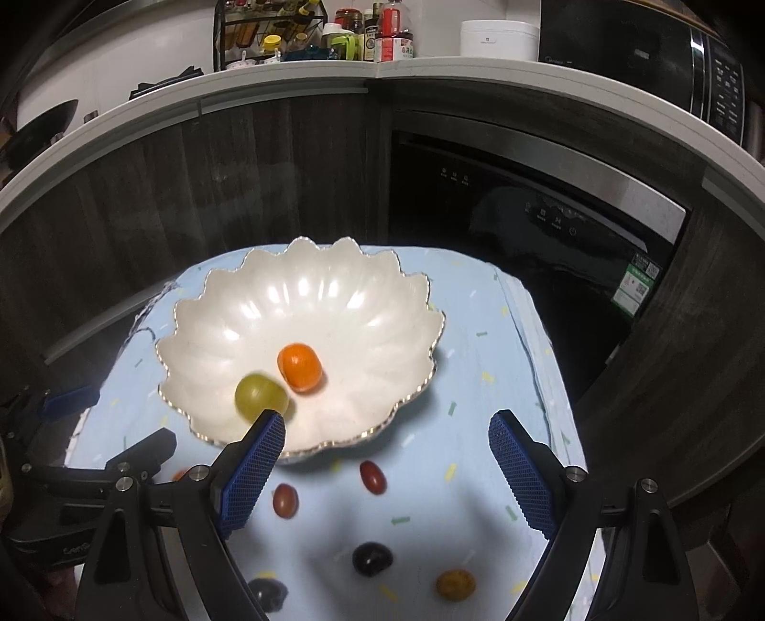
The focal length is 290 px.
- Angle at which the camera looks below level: 41°
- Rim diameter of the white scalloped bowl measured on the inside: 26.9 cm
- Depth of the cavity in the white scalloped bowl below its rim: 6.1 cm
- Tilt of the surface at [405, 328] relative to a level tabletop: 51°
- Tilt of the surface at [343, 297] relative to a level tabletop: 38°
